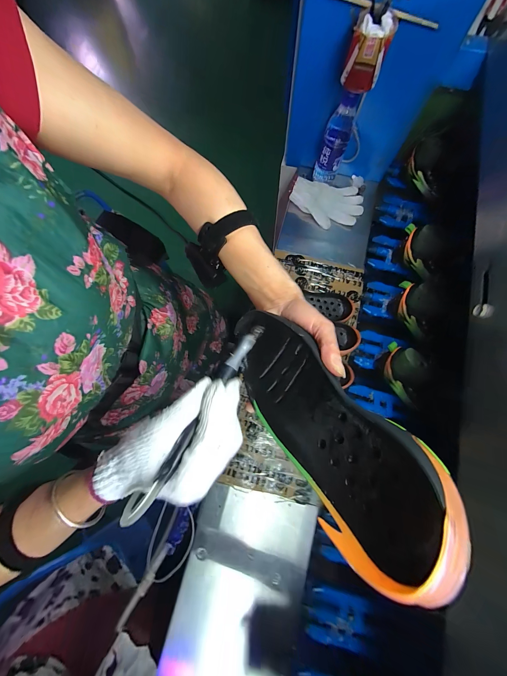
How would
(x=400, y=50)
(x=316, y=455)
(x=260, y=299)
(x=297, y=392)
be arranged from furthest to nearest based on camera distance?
1. (x=400, y=50)
2. (x=260, y=299)
3. (x=297, y=392)
4. (x=316, y=455)

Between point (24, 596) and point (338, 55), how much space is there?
1.530 metres

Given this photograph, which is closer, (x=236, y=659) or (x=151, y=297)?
(x=151, y=297)

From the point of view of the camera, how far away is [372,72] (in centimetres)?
41.6

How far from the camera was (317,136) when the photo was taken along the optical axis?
63.6 centimetres

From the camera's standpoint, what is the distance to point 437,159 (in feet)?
2.035

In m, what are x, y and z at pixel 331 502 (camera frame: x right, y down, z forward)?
(0.059, 0.121, 0.203)

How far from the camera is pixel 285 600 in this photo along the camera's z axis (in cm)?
68.1

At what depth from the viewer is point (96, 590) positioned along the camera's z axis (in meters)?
0.693

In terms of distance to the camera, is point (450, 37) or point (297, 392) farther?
point (450, 37)

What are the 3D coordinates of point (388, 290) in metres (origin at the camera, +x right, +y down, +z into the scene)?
(0.356, -0.132, 0.675)

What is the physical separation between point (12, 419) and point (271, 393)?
0.212 metres

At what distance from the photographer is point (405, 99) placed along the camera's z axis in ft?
1.690

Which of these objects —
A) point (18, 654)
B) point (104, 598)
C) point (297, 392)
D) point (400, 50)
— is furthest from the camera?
point (104, 598)

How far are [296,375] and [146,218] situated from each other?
813 millimetres

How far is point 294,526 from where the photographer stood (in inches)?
22.38

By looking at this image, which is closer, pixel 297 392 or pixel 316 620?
pixel 297 392

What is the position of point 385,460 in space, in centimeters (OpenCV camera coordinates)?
(8.9, 8.0, 18.0)

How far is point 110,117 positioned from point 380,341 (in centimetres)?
65.2

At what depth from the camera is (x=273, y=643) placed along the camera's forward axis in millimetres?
610

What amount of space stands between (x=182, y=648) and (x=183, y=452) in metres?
0.518

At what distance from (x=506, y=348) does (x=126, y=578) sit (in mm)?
1092

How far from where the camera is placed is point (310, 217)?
27.17 inches
